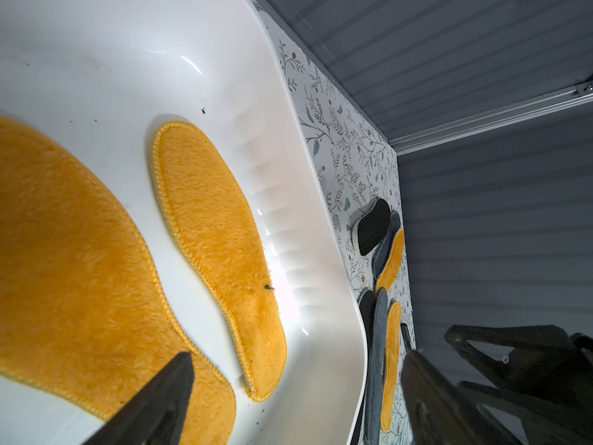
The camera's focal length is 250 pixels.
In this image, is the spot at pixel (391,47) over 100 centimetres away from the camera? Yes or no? No
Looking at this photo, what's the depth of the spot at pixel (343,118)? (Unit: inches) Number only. 18.6
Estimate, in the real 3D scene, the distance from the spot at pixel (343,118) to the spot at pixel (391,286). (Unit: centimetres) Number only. 37.0
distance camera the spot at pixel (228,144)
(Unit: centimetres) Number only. 22.8
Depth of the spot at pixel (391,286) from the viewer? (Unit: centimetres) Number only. 59.0
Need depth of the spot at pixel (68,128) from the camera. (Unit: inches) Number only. 5.5
